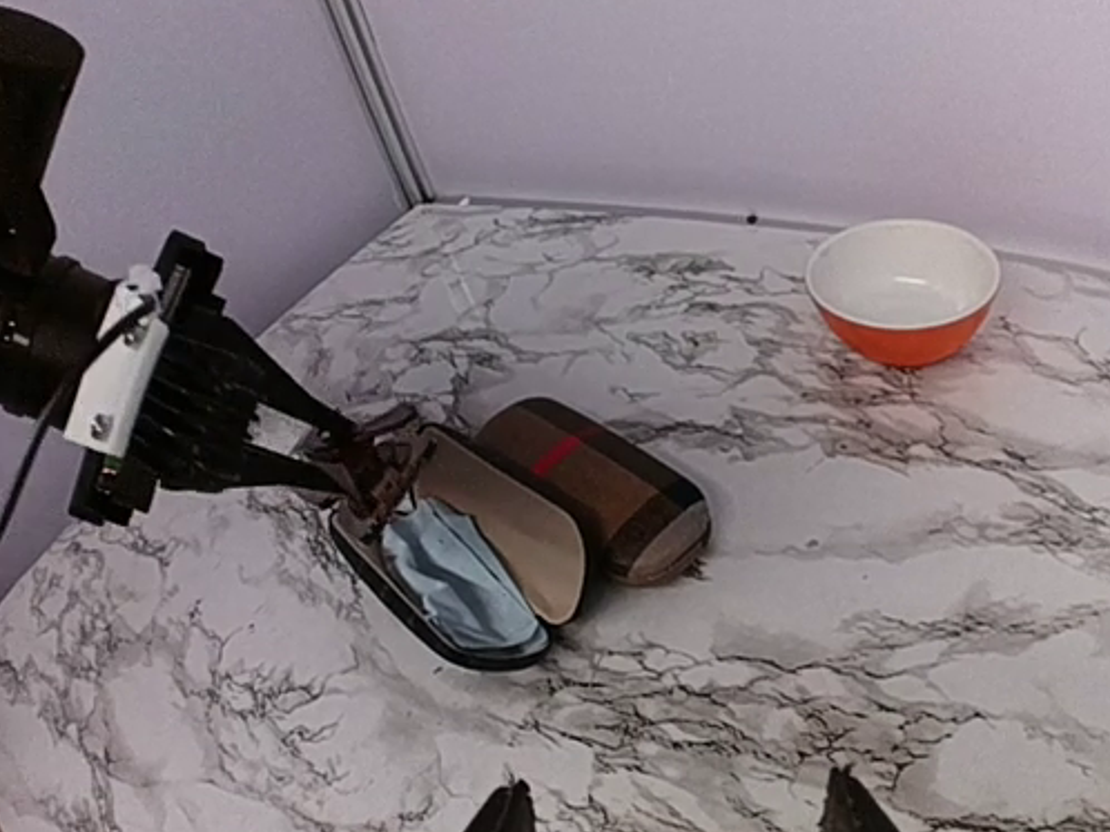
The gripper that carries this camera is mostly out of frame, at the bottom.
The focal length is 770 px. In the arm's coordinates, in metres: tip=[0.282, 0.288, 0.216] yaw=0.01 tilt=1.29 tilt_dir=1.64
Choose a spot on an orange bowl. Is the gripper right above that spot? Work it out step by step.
Orange bowl: at (901, 291)
Going straight down, the gripper lands: below the image
Gap right in the image ≈ 0.116 m
Gap up in the image ≈ 0.376 m
Image right, in the arm's axes = (cos(yaw), sin(yaw)) = (cos(0.01), sin(0.01)) = (1.000, 0.010)
Image up, in the arm's axes = (-sin(yaw), cos(yaw)) = (-0.010, 1.000)
Move = gap right × image right + gap up × image up = 0.116 × (1.000, 0.010) + 0.376 × (-0.010, 1.000) = (0.112, 0.377) m
Target = tip + move = (0.282, 0.288) + (0.112, 0.377) = (0.394, 0.665) m
Length of the move = √(0.112² + 0.377²) = 0.393 m
Lined up (within 0.02 m)? 0.393 ≥ 0.02, so no
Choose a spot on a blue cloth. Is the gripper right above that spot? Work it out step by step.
Blue cloth: at (442, 558)
Going straight down, the gripper lands: below the image
Gap right in the image ≈ -0.160 m
Gap up in the image ≈ 0.210 m
Image right, in the arm's axes = (cos(yaw), sin(yaw)) = (cos(0.01), sin(0.01)) = (1.000, 0.010)
Image up, in the arm's axes = (-sin(yaw), cos(yaw)) = (-0.010, 1.000)
Move = gap right × image right + gap up × image up = -0.160 × (1.000, 0.010) + 0.210 × (-0.010, 1.000) = (-0.162, 0.208) m
Target = tip + move = (0.282, 0.288) + (-0.162, 0.208) = (0.120, 0.496) m
Length of the move = √((-0.162)² + 0.208²) = 0.264 m
Lined up (within 0.02 m)? 0.264 ≥ 0.02, so no
